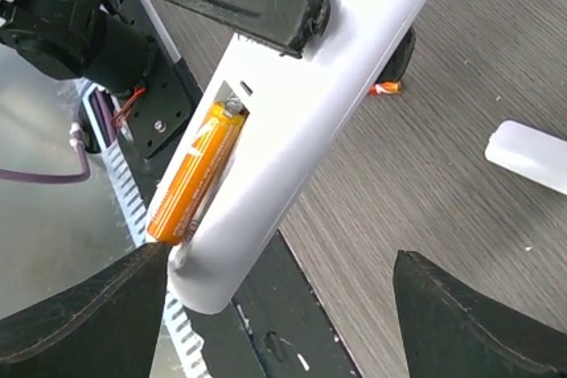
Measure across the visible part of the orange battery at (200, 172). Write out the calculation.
Physical size ≈ 1.1 cm
Opposite edges: (181, 162), (214, 180)
Size in pixels = √((214 − 181)² + (180 − 162)²) = 38 px
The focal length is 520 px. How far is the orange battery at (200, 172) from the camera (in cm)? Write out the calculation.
Distance from the camera = focal length × physical size / size in pixels = 520 × 1.1 / 38 = 15.1 cm
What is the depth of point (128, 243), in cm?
46.6
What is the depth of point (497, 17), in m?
0.329
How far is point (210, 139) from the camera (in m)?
0.142
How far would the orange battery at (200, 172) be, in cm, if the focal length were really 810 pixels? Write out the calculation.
Distance from the camera = focal length × physical size / size in pixels = 810 × 1.1 / 38 = 23.4 cm
